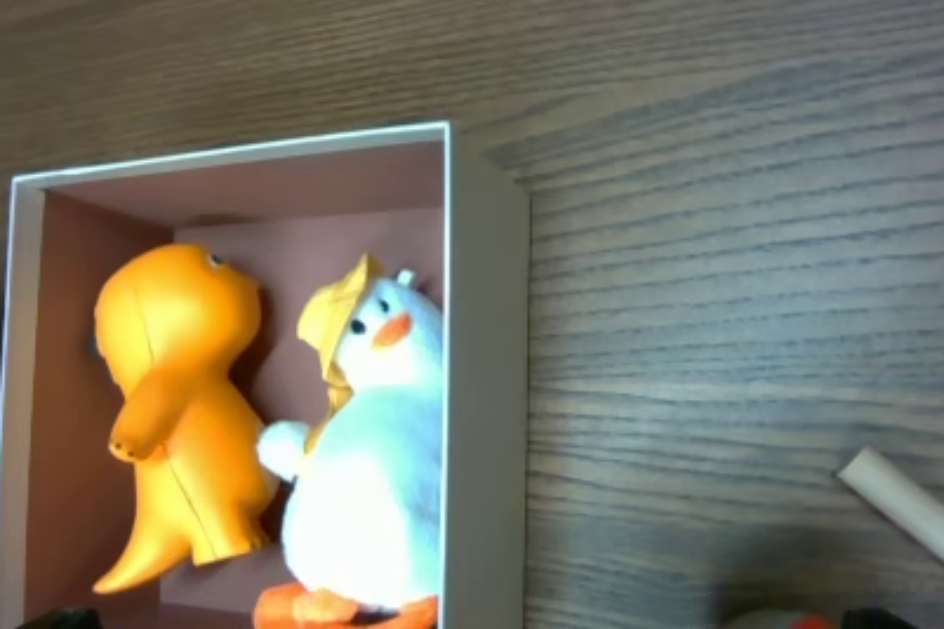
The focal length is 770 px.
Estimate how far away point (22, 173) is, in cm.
43.2
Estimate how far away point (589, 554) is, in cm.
30.3
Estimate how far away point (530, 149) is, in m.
0.321
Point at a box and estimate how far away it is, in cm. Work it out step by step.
Pixel: (293, 206)
Edges: (0, 424), (522, 436)
Apparent span = sqrt((522 - 0)^2 + (436 - 424)^2) = 522 px
True span: about 20.8 cm
Depth = focal length * true span / apparent span = 770 * 20.8 / 522 = 30.7 cm
